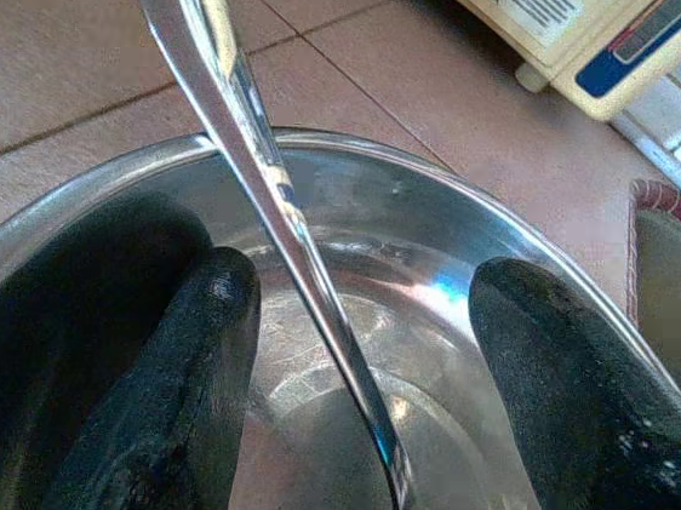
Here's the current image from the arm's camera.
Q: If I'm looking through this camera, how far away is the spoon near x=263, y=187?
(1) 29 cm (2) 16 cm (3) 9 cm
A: 3
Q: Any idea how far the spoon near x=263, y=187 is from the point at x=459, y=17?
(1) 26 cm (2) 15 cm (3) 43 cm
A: 1
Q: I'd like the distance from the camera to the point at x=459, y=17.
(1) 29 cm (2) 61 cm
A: 1
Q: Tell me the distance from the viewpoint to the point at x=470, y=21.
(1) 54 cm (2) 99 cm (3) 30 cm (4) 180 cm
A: 3
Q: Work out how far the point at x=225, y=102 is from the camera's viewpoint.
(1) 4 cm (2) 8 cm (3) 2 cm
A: 2
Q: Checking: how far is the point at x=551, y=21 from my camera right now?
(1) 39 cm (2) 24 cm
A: 2
